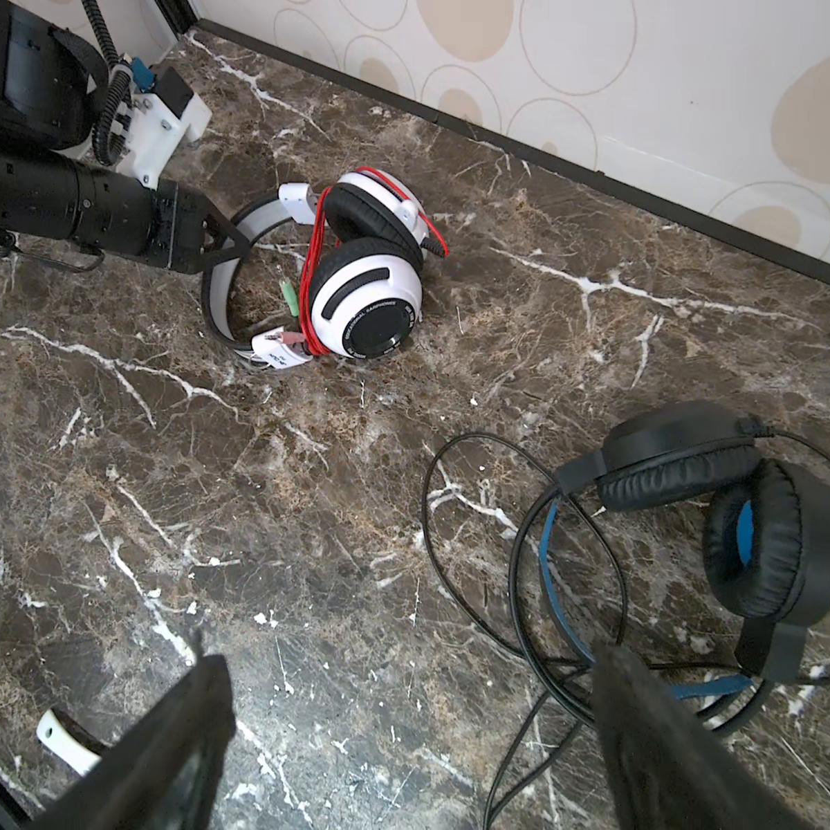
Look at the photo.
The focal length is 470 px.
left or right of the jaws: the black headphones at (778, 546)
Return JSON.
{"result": "right"}

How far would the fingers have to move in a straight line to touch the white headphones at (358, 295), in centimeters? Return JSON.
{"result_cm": 30.1}

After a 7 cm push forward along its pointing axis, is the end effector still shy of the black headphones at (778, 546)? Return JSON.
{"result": true}

